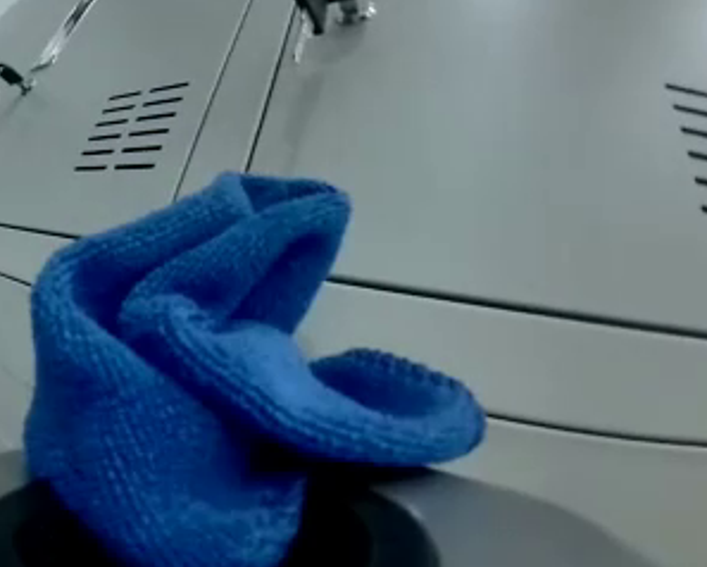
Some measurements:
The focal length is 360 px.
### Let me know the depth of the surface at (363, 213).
approx. 13.1 centimetres

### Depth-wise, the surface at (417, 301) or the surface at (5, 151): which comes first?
the surface at (417, 301)

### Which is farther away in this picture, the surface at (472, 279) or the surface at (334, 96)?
the surface at (334, 96)

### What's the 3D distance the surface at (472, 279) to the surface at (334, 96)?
approx. 9.4 centimetres

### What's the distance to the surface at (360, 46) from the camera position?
approx. 15.6 centimetres

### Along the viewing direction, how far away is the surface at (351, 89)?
approx. 14.8 centimetres

